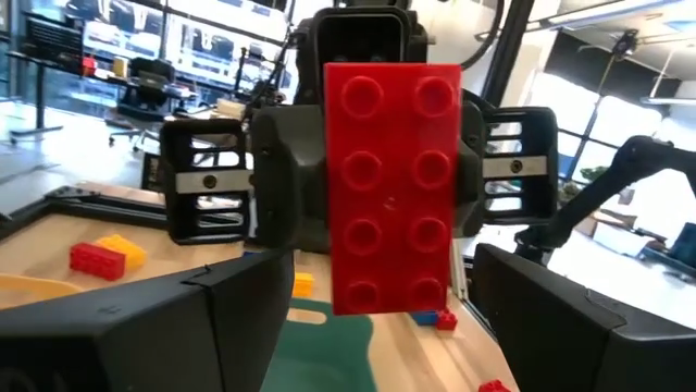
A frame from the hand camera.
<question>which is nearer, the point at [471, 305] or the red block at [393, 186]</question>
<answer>the red block at [393, 186]</answer>
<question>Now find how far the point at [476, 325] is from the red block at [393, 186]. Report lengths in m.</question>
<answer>0.58 metres</answer>
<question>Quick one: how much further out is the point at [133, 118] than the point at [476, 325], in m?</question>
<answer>2.64 metres</answer>
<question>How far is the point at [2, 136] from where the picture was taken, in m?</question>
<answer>2.98 metres</answer>
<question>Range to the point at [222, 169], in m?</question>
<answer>0.17 metres</answer>
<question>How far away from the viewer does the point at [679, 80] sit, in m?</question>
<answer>4.58 metres</answer>
